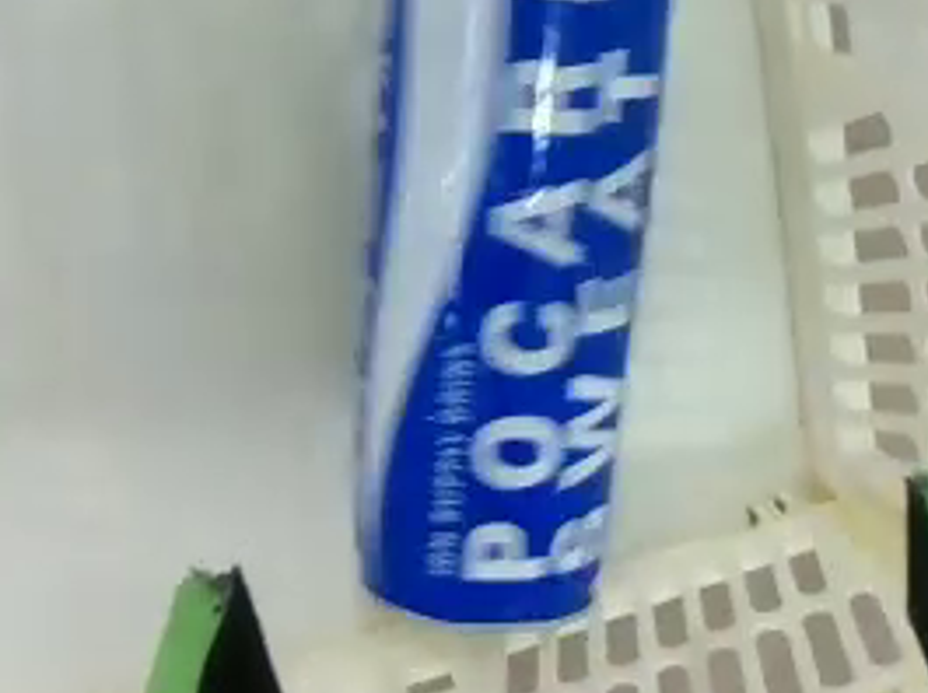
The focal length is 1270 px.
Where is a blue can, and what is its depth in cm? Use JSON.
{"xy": [523, 29], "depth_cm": 20.6}
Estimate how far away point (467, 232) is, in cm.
21.5
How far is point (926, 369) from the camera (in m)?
0.243
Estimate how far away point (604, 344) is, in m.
0.228
